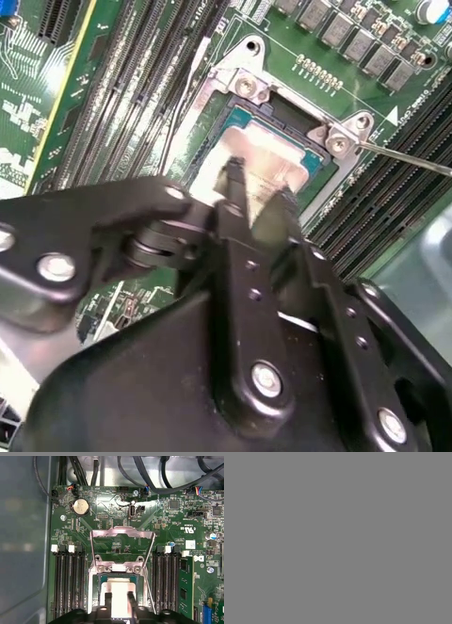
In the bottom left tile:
<question>Need to know the nearer one: the spot at (25, 585) or the silver chip near (118, 587).</question>
<answer>The spot at (25, 585).</answer>
<question>Now find how far the silver chip near (118, 587) is from the green board near (105, 508).</question>
<answer>10.2 cm.</answer>
<question>I need to know which is nearer the camera, the spot at (212, 613) or the spot at (93, 469).</question>
<answer>The spot at (212, 613).</answer>
<question>What is the distance between the spot at (77, 567) and the coin battery near (80, 507), measured point to point?</question>
<answer>7.7 cm.</answer>
<question>Tell me how far into the scene the green board near (105, 508) sits, measured from the camera.</question>
<answer>18.3 cm.</answer>
<question>I need the actual distance from the spot at (126, 568) to the spot at (105, 497), not the on-screen one.</question>
<answer>9.7 cm.</answer>
<question>distance the spot at (212, 613) and the spot at (79, 517)</question>
<answer>20.3 cm.</answer>
<question>Does the gap between the lens and the coin battery near (80, 507) exceed 40 cm? (Y/N)</question>
<answer>N.</answer>
